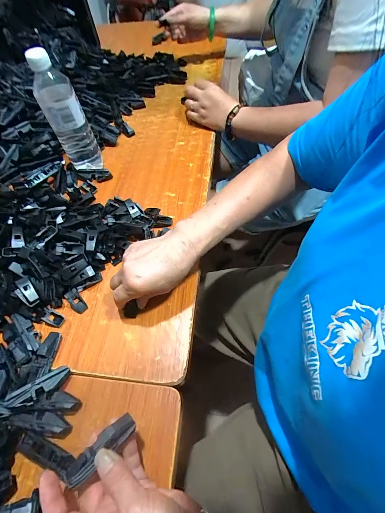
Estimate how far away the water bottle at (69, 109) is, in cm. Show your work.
Edge pixels: (31, 48), (92, 169)
True size ≈ 25.3 cm
Apparent size = √((92 - 31)² + (169 - 48)²) = 136 px
Focal length ≈ 260 px
Distance = focal length · true size / apparent size = 260 · 25.3 / 136 = 48.4 cm
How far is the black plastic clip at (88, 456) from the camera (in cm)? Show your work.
Edge pixels: (132, 417), (66, 484)
True size ≈ 9.2 cm
Apparent size = √((132 - 66)² + (484 - 417)²) = 94 px
Distance = focal length · true size / apparent size = 260 · 9.2 / 94 = 25.4 cm
